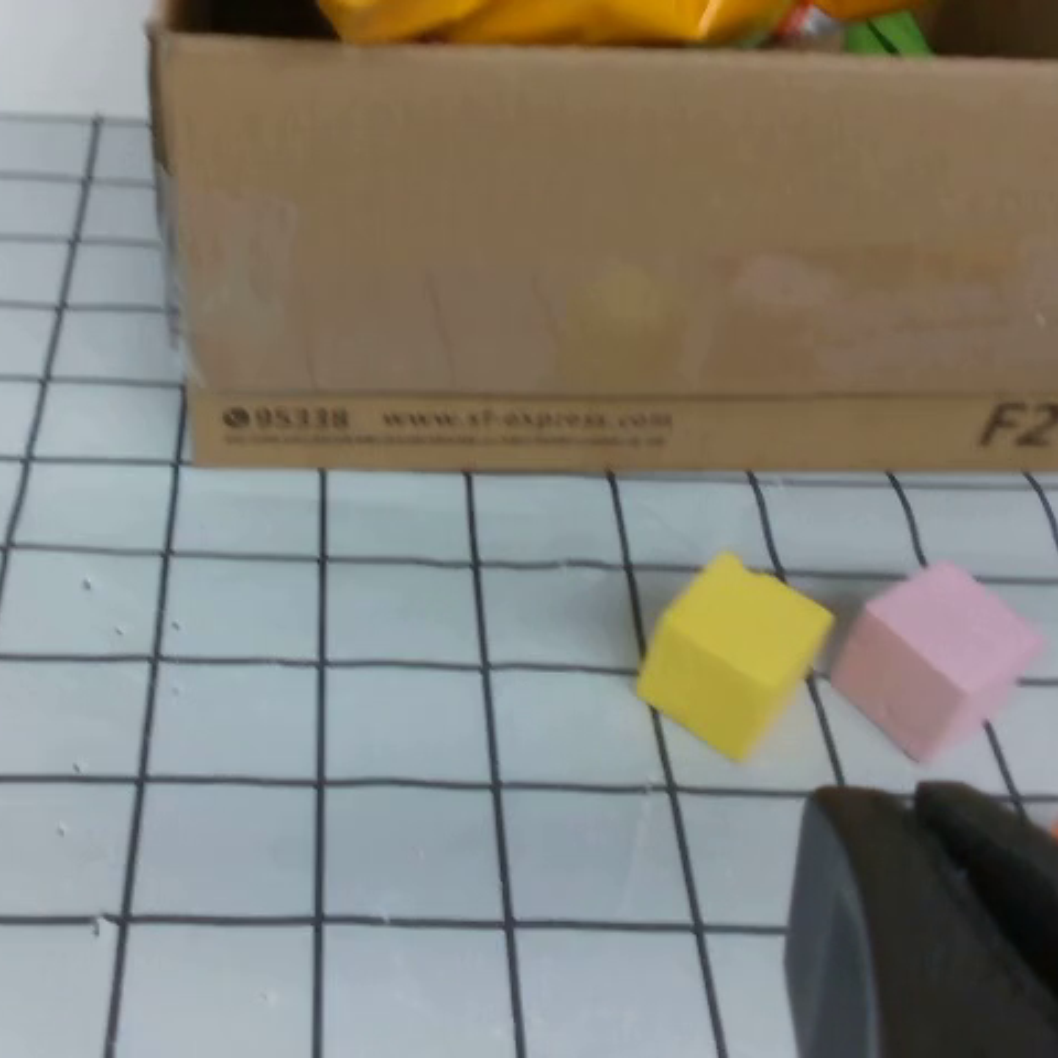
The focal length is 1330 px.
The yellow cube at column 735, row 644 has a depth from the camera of 0.367 m.
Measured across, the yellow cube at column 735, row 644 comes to 0.041 m.
